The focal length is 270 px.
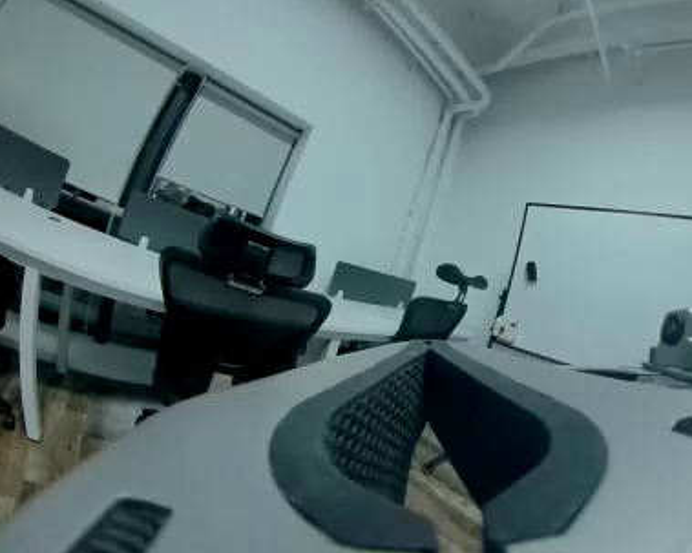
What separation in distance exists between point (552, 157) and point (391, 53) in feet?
5.36

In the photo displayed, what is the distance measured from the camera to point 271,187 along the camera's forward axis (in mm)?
1894

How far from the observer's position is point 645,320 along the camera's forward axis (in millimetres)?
926

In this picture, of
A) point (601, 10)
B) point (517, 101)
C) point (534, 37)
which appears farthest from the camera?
point (517, 101)

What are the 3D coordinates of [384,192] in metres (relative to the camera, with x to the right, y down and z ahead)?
(0.300, -0.687, 2.196)

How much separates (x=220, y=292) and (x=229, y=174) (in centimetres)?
120.3

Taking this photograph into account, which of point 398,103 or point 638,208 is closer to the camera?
point 638,208

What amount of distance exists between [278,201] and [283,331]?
113.0 centimetres

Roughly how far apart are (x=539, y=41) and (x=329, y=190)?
7.853 feet

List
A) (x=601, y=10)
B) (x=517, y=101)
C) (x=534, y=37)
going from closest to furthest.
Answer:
(x=601, y=10), (x=534, y=37), (x=517, y=101)

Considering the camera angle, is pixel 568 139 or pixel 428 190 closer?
pixel 568 139

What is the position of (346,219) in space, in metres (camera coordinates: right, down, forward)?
(-0.009, -0.422, 2.086)

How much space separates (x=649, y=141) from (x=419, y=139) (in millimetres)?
1918

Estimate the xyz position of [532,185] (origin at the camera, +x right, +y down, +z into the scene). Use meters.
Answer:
(1.434, -0.666, 1.729)

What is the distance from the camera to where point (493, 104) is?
82.81 inches

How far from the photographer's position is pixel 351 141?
1.91 m

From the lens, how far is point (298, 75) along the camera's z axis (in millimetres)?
1557

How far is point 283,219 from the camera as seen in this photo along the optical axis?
6.015 feet

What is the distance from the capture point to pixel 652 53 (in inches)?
32.63

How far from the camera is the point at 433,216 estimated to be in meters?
2.40

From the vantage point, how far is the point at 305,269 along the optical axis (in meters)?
0.89

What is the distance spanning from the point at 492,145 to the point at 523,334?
1.72 m

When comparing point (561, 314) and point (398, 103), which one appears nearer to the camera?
point (561, 314)
